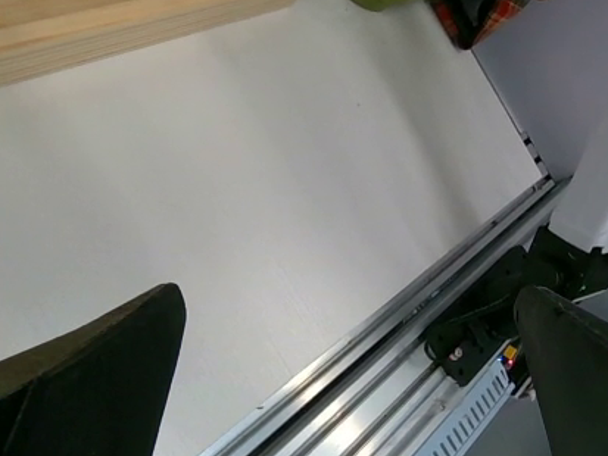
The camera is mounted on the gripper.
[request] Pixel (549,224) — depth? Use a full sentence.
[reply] Measured from the camera, pixel (549,224) is 513 mm away.
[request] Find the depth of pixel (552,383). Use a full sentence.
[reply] Relative to the camera, pixel (552,383) sits at a depth of 120 mm.
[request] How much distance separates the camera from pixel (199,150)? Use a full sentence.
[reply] The depth at pixel (199,150) is 500 mm.
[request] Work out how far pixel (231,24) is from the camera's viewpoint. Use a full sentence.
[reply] The distance between the lens and pixel (231,24) is 557 mm.
